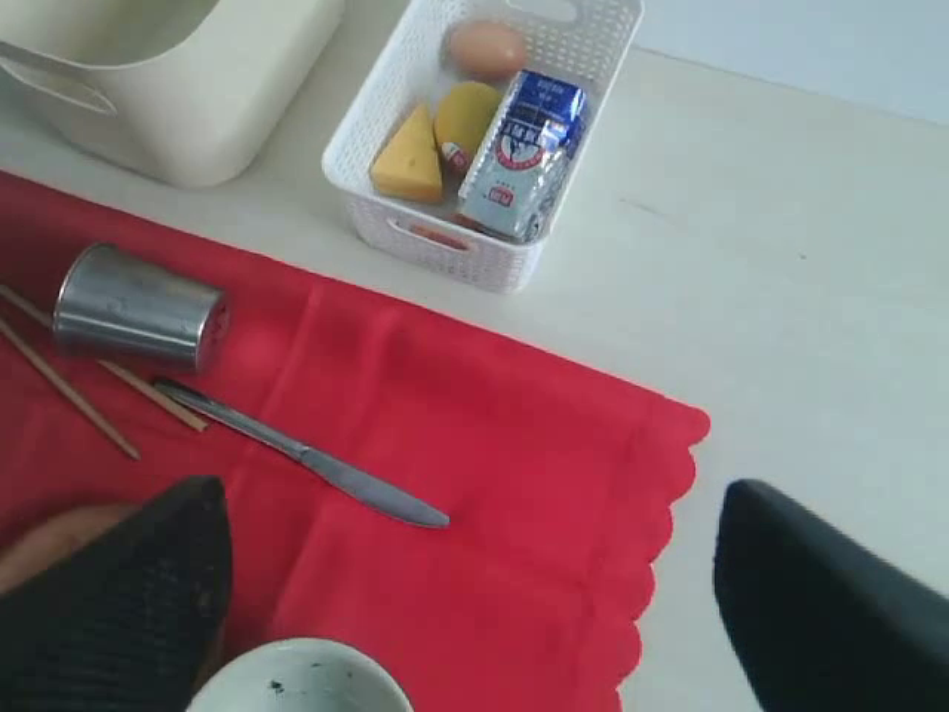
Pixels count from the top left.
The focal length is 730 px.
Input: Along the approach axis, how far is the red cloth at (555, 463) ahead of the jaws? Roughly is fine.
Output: It's 12 inches.
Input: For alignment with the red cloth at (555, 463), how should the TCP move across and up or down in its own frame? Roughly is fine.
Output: Go 2 inches right and 7 inches down.
